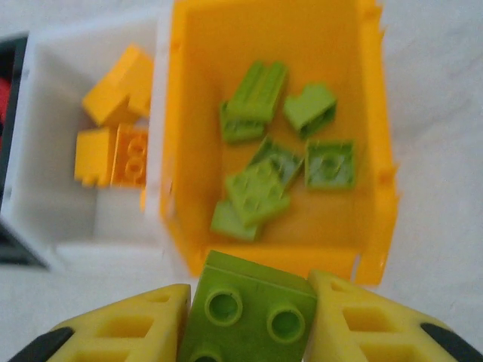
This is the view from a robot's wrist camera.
**Would the left-right distance between the slightly green brick @ (x=329, y=160) and the light green lego brick @ (x=255, y=190) start shrinking if the slightly green brick @ (x=329, y=160) rolled toward the right of the picture?**
no

**When the orange-yellow bin @ (x=326, y=41) is dragged toward the photo's centre, which side of it trails, right or left?**
right

**After a horizontal mirror of the image, is the slightly green brick @ (x=329, y=160) found to the left or right of the light green lego brick @ (x=255, y=190)?**
left

